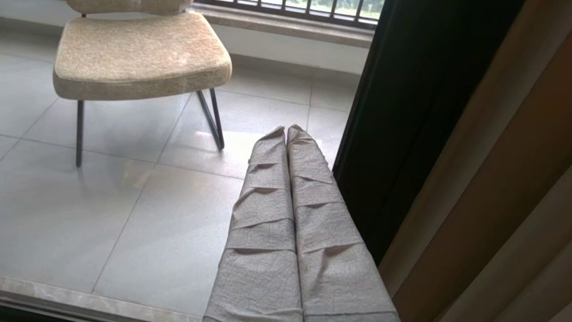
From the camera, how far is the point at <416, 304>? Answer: 62.9 cm or so.
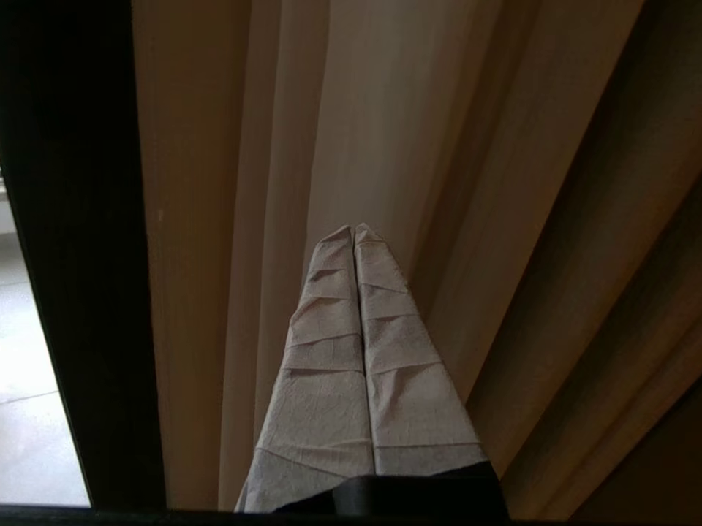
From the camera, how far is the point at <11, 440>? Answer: 127.0 cm or so.
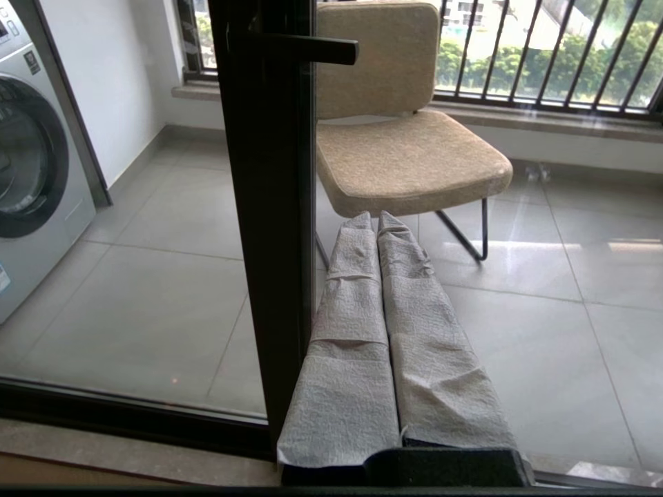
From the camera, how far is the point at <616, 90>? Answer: 199.6 cm or so.
